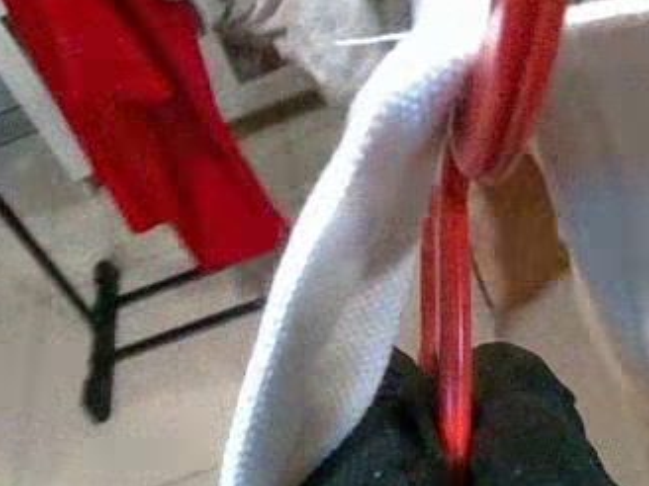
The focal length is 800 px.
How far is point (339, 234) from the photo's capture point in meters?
0.066

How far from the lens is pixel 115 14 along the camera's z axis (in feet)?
2.988

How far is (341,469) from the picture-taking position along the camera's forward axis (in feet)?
0.221

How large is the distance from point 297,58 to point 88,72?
247 mm

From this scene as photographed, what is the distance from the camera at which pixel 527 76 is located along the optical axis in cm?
6.0

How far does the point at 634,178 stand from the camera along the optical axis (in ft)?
0.313

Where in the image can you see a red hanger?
(511,58)

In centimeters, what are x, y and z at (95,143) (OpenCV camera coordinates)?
(-29.8, -12.9, 107.5)

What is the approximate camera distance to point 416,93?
6.5 cm

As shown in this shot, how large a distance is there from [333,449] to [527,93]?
3.4 centimetres

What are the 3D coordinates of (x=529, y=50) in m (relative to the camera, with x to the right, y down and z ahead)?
(0.015, -0.014, 0.060)

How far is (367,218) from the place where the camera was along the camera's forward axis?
0.067 meters

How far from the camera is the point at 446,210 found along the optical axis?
7.5cm
